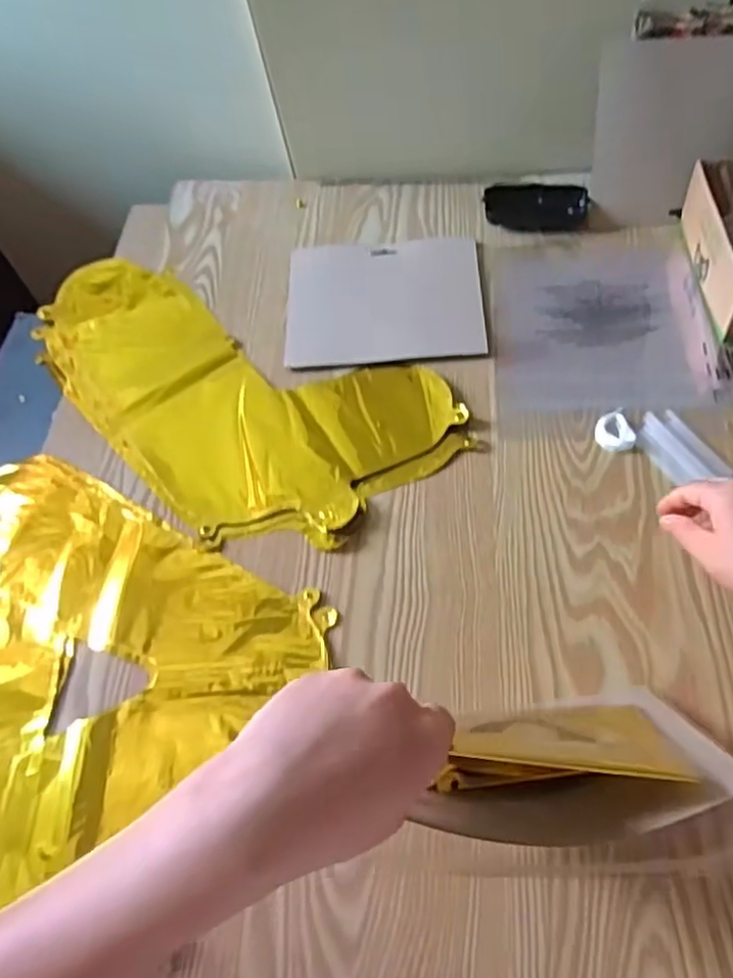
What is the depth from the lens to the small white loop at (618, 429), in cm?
57.0
